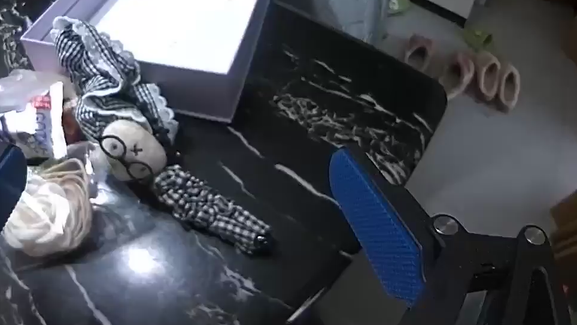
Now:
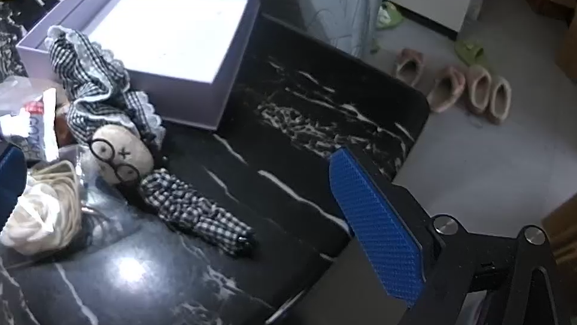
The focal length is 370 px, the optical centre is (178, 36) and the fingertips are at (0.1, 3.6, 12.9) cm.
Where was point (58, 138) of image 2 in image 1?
[66, 135]
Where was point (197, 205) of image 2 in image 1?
[213, 203]
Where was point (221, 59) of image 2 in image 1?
[236, 48]
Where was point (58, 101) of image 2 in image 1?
[65, 95]
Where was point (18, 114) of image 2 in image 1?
[24, 109]
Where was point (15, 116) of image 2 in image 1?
[21, 111]
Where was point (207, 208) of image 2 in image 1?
[223, 206]
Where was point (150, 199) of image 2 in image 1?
[164, 197]
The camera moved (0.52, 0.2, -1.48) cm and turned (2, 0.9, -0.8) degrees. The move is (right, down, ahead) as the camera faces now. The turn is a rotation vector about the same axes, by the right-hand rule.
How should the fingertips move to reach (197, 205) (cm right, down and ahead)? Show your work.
Same point in image 1: (213, 203)
Lens distortion: large, but it mostly cancels out here
Without the rotation = (213, 203) rotated by (-2, -0.9, 0.8) degrees = (205, 219)
Disparity in y = 219 - 205 = 14 px
Pixels from centre = 219 - 36 = 183 px
Depth = (focal length * move down - pixels from centre * move ahead) / disparity = (370 * 0.2 - 183 * (-1.48)) / 14 = (74 - (-270.84)) / 14 = 344.84 / 14 = 24.6 cm
Right of the camera: about 1.4 cm
Down from the camera: about 12.1 cm
Offset = (right, down, depth) - fingertips = (1.4, 12.1, 24.6) - (0.1, 3.6, 12.9) = (1.3, 8.5, 11.7) cm
Would closing now pinch that exact spot? no
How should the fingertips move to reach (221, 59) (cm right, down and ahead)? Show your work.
Same point in image 1: (236, 48)
Lens distortion: small
Without the rotation = (236, 48) rotated by (-2, -0.9, 0.8) degrees = (230, 62)
Disparity in x = 230 - 221 = 9 px, too small to triangulate
Estimated depth: about 32.3 cm
Right of the camera = (x - centre x) * depth / focal length = (221 - 178) * 32.3 / 370 = 3.8 cm
Down from the camera = (y - centre y) * depth / focal length = (59 - 36) * 32.3 / 370 = 2.0 cm
Offset = (right, down, depth) - fingertips = (3.8, 2.0, 32.3) - (0.1, 3.6, 12.9) = (3.7, -1.6, 19.4) cm
Would closing now pinch that exact spot? no
